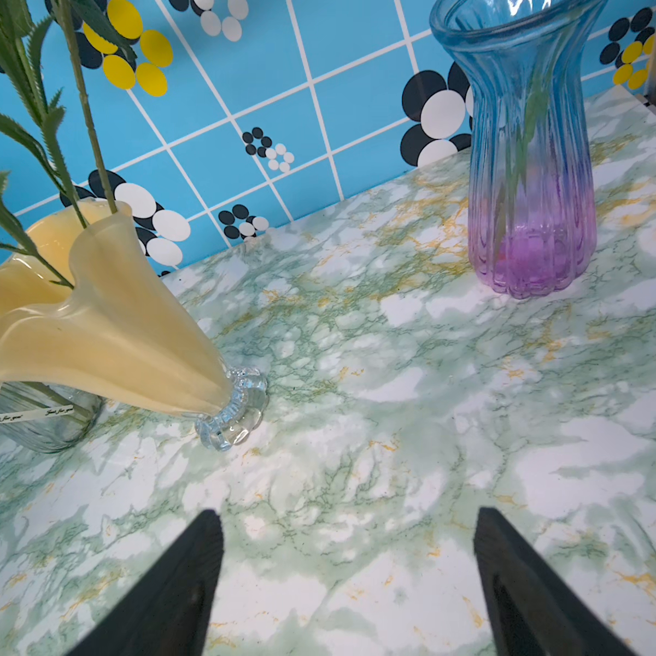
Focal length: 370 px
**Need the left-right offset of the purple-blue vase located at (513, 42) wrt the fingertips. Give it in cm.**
9.5 right

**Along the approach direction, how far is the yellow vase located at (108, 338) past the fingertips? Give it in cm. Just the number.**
15.3

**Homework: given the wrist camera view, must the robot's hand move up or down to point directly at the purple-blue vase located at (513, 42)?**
up

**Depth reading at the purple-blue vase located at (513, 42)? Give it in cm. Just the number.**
20.4

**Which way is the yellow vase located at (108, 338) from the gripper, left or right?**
left

